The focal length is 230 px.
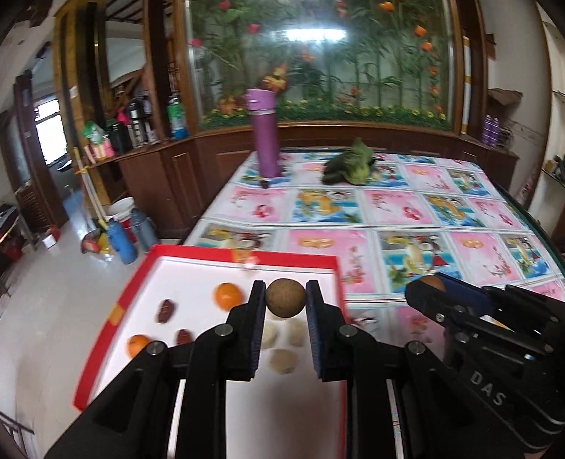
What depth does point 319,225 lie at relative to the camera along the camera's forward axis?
381 mm

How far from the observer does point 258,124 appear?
48.4 cm

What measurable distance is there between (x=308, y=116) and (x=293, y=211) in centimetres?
107.6

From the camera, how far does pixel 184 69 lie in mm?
1064

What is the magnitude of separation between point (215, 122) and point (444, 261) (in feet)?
4.722

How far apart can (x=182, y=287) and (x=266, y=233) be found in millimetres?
164

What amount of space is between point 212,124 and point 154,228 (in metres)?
0.875

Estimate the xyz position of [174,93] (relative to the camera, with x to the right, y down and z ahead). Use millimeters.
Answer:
(-699, -884, 1156)

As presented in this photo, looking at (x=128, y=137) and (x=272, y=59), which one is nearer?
(x=272, y=59)

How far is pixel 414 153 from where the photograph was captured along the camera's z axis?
1.215 m

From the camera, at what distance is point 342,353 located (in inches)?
2.75

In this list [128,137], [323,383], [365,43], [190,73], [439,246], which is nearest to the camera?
[323,383]

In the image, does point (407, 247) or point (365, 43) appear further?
point (365, 43)

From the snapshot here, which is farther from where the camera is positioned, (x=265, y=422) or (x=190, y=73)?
(x=190, y=73)

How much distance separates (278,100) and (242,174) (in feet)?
3.092

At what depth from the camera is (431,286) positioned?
0.118 meters

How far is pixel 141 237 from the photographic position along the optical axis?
141.3cm

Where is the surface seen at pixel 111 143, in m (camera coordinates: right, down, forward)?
(-1.201, -0.607, 1.166)

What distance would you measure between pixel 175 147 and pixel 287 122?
72.4 centimetres

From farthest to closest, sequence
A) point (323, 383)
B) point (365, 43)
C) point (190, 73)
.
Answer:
point (190, 73), point (365, 43), point (323, 383)

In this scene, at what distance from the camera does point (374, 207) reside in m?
0.415

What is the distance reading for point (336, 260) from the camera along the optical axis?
0.897ft

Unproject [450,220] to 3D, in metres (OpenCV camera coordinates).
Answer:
(0.331, -0.018, 0.358)
